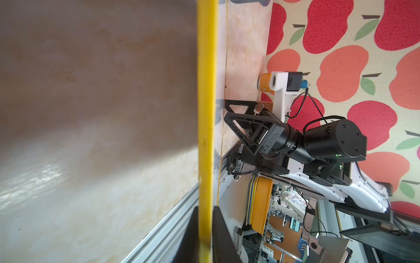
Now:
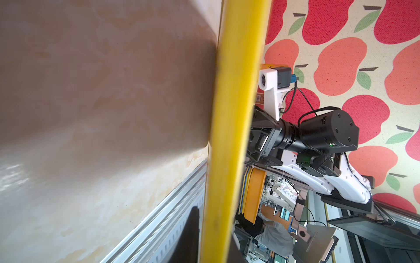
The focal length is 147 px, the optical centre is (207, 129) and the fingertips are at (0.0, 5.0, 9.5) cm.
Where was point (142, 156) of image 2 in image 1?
[152, 167]
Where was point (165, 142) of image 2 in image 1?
[173, 151]
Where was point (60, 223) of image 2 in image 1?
[78, 232]
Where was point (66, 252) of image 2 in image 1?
[82, 261]
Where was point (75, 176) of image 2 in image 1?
[92, 187]
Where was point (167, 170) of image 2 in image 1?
[175, 180]
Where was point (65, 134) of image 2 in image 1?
[84, 148]
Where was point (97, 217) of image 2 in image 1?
[110, 227]
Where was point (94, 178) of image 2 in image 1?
[108, 188]
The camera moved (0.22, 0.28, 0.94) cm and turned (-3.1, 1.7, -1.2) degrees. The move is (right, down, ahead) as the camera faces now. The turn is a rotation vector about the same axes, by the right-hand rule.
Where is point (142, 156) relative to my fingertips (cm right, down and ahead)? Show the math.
Same point in image 1: (152, 167)
Lens distortion: small
Without the rotation = (152, 167) rotated by (3.1, -1.7, 1.2) degrees = (147, 158)
Parallax in x = 147 - 142 = 5 px, too small to triangulate
Depth by eye: about 18.9 cm
Right of the camera: about -8.4 cm
Down from the camera: about 3.3 cm
From the fingertips = (right, down, depth) - fingertips = (-8.4, 3.3, 18.9) - (0.0, 5.0, 9.5) = (-8.4, -1.7, 9.4) cm
Is that point where the fingertips would close? no
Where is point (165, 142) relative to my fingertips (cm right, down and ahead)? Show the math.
Same point in image 1: (173, 151)
Lens distortion: small
Without the rotation = (173, 151) rotated by (3.1, -1.7, 1.2) degrees = (168, 142)
Parallax in x = 168 - 165 = 3 px, too small to triangulate
Depth by eye: about 21.9 cm
Right of the camera = (x - centre x) * depth / focal length = (165 - 207) * 21.9 / 147 = -6.3 cm
Down from the camera = (y - centre y) * depth / focal length = (142 - 129) * 21.9 / 147 = 1.9 cm
From the fingertips = (right, down, depth) - fingertips = (-6.3, 1.9, 21.9) - (0.0, 5.0, 9.5) = (-6.3, -3.1, 12.4) cm
Is that point where the fingertips would close? no
